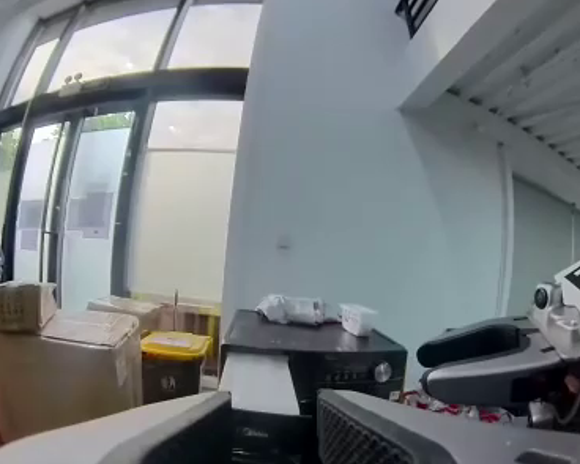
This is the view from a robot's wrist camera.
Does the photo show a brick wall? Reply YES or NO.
NO
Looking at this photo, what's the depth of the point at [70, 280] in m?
1.66m
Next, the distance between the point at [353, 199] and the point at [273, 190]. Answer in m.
0.57m
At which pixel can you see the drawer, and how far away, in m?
[259, 384], 0.47m
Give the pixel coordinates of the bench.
not in frame
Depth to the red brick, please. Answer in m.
not in view
